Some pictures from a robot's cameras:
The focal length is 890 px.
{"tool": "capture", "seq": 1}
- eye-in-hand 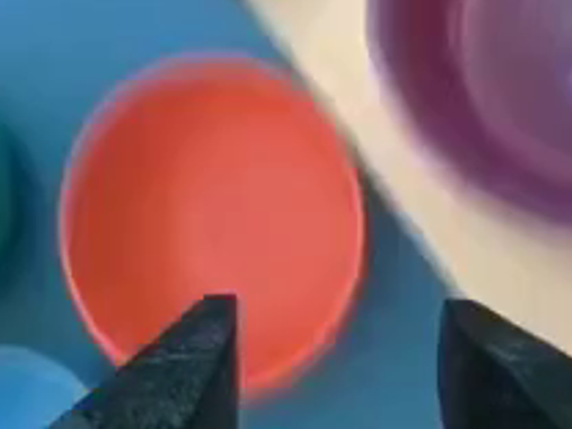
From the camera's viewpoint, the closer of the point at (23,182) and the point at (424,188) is the point at (424,188).
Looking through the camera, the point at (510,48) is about 24.9 cm away.
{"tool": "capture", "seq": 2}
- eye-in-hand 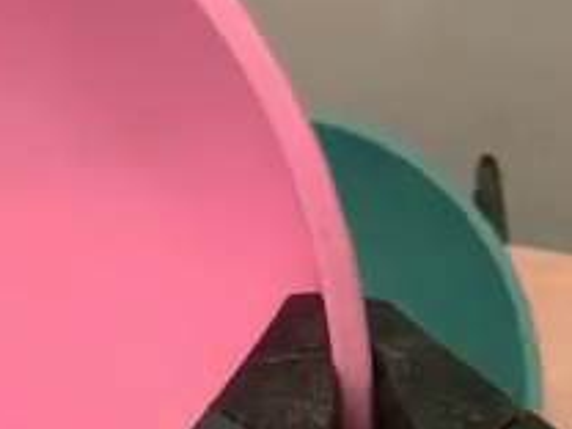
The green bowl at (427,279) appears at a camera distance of 22.9 cm.
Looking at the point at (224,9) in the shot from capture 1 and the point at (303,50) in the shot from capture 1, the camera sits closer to the point at (303,50) in the shot from capture 1.
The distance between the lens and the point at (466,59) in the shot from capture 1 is 24.8 cm.
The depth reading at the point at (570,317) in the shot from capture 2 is 30.1 cm.
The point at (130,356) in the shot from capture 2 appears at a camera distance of 14.0 cm.
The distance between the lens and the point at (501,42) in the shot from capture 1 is 24.9 cm.
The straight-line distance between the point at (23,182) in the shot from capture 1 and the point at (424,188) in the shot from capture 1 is 31.6 cm.
